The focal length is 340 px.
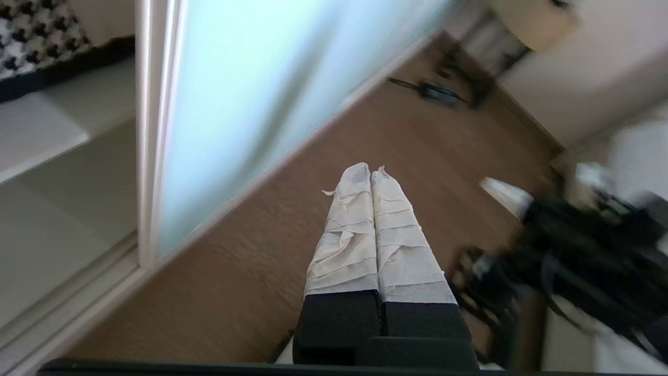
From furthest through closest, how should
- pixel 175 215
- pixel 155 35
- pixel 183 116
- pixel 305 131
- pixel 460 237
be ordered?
1. pixel 460 237
2. pixel 305 131
3. pixel 175 215
4. pixel 183 116
5. pixel 155 35

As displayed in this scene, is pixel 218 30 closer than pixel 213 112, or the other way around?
pixel 218 30

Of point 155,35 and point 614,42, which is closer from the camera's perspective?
point 155,35

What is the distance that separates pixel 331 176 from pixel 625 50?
1556mm

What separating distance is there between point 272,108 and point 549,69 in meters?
1.82

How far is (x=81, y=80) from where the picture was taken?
46.5cm

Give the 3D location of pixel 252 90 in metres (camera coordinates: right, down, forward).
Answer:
(-0.123, -0.154, 0.506)

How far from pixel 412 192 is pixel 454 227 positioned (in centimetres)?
25.0

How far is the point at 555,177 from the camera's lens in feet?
6.70

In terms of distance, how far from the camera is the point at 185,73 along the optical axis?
0.34 m

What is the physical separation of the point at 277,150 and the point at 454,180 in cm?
101.5

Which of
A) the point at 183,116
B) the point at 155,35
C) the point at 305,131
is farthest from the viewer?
the point at 305,131

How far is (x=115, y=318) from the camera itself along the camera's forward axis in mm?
807

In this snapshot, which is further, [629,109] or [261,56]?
[629,109]

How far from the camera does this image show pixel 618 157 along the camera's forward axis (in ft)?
5.49

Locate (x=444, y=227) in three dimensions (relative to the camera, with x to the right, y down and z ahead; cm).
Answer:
(48.5, 15.1, 148.7)

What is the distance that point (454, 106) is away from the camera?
195.0cm

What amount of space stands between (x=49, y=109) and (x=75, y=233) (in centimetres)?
48.0

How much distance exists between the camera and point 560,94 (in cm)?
187.5

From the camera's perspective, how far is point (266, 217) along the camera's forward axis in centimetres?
112.8

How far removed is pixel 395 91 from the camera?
1766 mm

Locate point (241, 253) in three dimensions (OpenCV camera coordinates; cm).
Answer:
(-28.3, 18.1, 102.8)

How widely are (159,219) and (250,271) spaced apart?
0.45 meters
